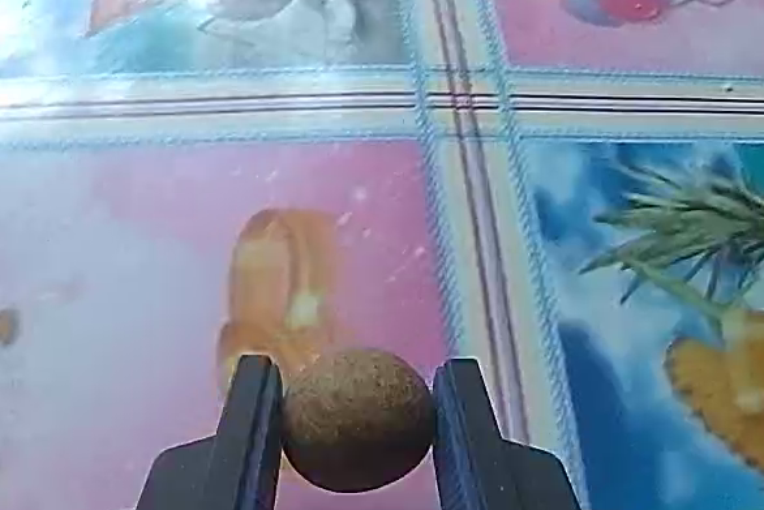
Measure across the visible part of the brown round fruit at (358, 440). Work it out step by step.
Physical size: about 2.1 cm
Edge pixels: (358, 348), (358, 491)
Apparent size = 491 - 348 = 143 px
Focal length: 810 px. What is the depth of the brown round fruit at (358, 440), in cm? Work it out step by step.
Distance from the camera = focal length * physical size / apparent size = 810 * 2.1 / 143 = 11.9 cm
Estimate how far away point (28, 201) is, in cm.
16.4
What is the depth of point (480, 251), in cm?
16.3
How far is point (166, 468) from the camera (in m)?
0.092
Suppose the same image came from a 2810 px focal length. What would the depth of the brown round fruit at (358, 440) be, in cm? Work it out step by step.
Distance from the camera = focal length * physical size / apparent size = 2810 * 2.1 / 143 = 41.3 cm
